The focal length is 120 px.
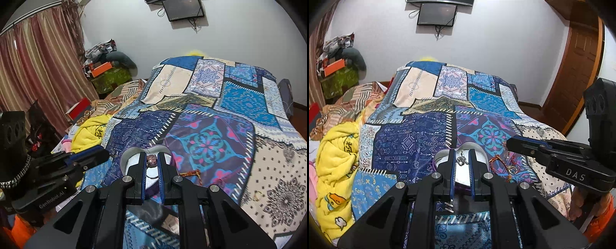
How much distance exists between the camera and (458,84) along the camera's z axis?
0.631 meters

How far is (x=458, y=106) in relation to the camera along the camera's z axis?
1.232 ft

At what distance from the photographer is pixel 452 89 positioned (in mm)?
591

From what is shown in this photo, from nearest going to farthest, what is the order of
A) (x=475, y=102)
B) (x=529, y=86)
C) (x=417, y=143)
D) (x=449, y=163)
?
(x=449, y=163)
(x=417, y=143)
(x=475, y=102)
(x=529, y=86)

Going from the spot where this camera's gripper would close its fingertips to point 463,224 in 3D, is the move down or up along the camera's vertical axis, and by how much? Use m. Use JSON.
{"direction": "down", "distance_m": 0.117}

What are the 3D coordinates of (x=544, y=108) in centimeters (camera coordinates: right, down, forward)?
(155.4, -29.3, 186.8)

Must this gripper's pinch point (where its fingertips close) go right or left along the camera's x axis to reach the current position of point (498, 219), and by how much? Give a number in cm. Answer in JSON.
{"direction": "right", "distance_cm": 1.7}

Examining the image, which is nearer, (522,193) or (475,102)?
(522,193)

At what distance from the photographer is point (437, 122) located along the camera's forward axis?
0.290 metres

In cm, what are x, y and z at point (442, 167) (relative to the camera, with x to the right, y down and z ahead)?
(-1.7, 3.6, 9.1)

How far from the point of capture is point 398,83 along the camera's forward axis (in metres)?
0.468

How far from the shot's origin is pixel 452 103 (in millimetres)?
391

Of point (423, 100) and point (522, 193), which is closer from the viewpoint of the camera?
point (522, 193)

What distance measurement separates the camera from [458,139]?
260 millimetres

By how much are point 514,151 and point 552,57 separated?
88.11 inches

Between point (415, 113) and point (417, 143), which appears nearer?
point (417, 143)

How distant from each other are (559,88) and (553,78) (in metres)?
0.231

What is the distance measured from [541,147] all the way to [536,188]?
0.569 ft

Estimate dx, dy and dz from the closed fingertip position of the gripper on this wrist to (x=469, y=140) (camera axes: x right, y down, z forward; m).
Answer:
(0.015, 0.005, 0.138)

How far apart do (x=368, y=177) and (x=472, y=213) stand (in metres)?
0.245

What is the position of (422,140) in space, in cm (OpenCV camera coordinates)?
(-8.6, 3.6, 23.5)

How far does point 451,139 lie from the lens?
0.254 meters

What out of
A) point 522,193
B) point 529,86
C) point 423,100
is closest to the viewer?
point 522,193

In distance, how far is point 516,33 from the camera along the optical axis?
1.089 metres

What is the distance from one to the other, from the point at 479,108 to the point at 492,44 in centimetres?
124.8

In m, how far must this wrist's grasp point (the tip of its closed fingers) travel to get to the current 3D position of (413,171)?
0.117

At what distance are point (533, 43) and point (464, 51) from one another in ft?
3.483
